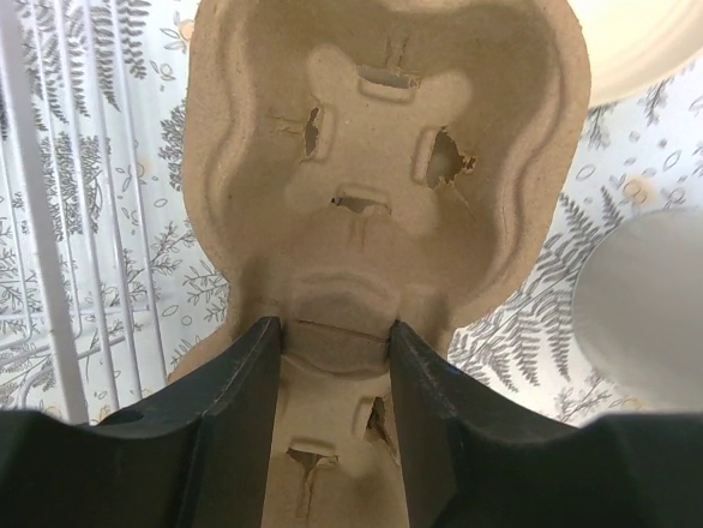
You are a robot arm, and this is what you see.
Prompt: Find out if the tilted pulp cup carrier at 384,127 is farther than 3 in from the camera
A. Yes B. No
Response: A

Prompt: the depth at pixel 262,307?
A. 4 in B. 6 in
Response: B

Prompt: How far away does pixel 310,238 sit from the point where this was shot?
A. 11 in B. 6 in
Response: B

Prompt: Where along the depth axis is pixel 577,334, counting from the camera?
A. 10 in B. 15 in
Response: A

